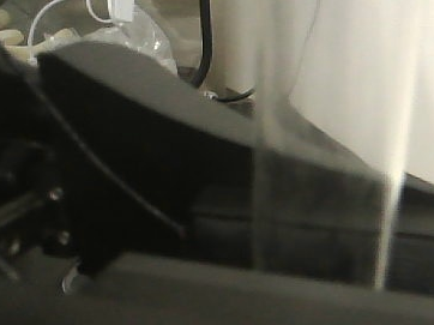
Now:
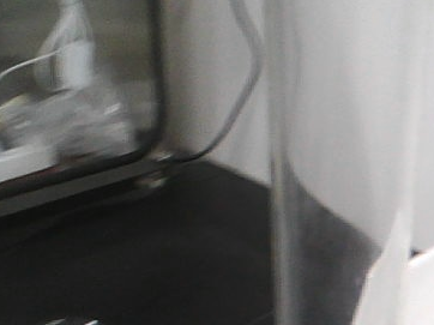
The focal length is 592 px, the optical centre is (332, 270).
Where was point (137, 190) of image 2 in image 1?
hidden
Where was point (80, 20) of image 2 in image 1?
out of view
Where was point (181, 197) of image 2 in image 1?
hidden
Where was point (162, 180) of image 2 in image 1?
hidden
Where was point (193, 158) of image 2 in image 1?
[238, 99]
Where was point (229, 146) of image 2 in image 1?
hidden
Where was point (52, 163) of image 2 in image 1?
hidden
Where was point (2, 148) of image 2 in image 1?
hidden
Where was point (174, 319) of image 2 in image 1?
hidden
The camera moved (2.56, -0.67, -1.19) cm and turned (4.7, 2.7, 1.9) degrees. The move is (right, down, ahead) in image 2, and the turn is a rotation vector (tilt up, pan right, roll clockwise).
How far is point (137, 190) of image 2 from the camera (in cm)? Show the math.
In image 1: hidden, so can't triangulate
Depth by eye ≈ 98.9 cm
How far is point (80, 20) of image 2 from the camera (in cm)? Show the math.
In image 1: out of view, so can't triangulate
Depth by eye ≈ 81.2 cm
